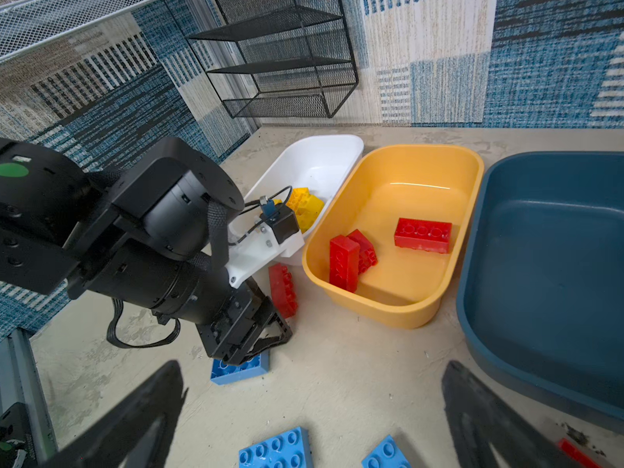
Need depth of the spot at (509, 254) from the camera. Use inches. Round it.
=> Approx. 12 inches
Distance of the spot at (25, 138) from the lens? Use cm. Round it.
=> Approx. 50 centimeters
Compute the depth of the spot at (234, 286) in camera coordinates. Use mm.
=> Approx. 256 millimeters
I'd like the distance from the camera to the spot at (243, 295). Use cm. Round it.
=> Approx. 25 centimeters
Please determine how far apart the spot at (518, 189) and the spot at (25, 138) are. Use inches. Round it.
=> Approx. 32 inches
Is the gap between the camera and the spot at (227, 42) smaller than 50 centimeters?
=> Nope
